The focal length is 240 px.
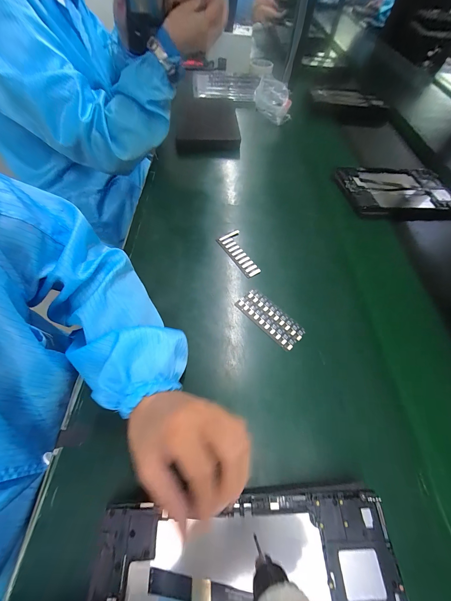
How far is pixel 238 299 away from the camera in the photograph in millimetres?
346

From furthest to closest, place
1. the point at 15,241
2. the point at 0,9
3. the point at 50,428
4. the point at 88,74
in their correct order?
the point at 88,74 > the point at 0,9 > the point at 50,428 > the point at 15,241

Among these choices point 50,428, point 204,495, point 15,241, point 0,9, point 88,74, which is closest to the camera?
point 204,495

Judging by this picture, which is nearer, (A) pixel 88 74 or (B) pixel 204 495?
(B) pixel 204 495

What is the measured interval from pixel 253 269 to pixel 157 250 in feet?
0.571

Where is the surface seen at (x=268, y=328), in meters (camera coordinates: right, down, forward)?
(0.059, 0.039, 0.322)

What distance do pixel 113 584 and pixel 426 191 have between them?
0.745 m

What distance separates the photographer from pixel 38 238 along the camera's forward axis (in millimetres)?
231

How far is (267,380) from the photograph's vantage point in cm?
28.6

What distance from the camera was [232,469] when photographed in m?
0.175

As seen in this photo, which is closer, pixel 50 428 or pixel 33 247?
pixel 33 247

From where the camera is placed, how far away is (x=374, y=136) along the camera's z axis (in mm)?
719

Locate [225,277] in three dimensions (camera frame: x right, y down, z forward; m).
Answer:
(0.000, -0.036, 0.365)

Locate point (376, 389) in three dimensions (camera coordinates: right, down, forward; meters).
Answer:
(0.184, 0.108, 0.287)

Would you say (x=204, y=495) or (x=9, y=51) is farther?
(x=9, y=51)

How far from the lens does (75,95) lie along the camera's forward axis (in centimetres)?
40.8

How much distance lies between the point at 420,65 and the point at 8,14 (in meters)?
1.560

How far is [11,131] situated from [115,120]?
271 mm

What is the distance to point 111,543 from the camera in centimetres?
19.2

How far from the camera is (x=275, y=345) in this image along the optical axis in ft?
1.020

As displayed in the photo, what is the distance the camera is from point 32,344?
0.722ft

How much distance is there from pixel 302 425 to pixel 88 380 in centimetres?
24.0

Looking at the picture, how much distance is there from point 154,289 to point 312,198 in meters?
0.339
